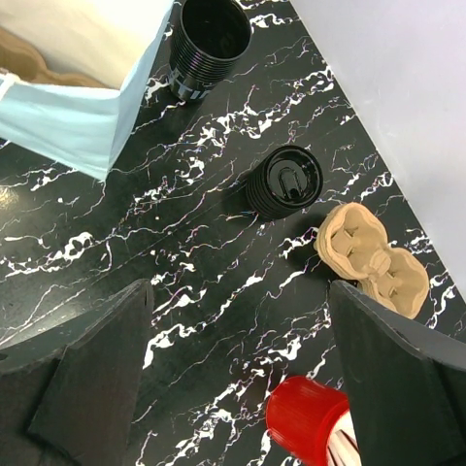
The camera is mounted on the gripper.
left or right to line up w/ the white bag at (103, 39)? left
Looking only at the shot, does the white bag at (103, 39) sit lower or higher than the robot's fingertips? higher
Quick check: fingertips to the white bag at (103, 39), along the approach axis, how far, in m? 0.366 m
